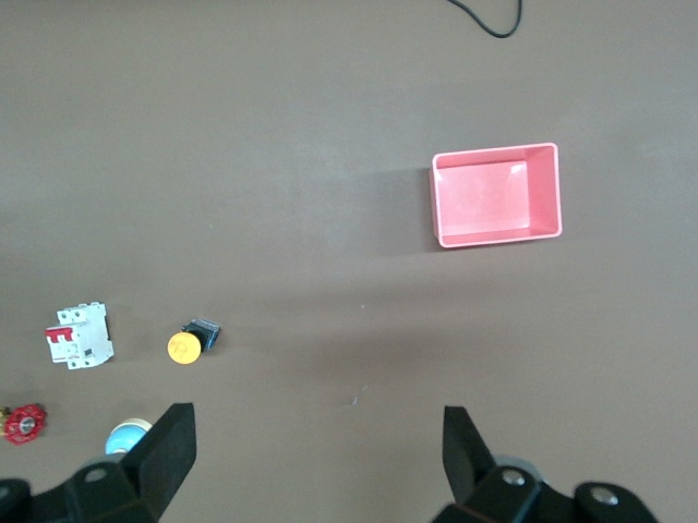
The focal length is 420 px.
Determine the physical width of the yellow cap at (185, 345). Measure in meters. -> 0.039 meters.
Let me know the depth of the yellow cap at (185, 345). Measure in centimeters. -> 51.0 centimeters.
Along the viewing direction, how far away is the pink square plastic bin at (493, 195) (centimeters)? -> 55.7 centimeters.
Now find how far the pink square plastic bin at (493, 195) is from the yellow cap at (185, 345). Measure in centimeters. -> 43.5 centimeters.
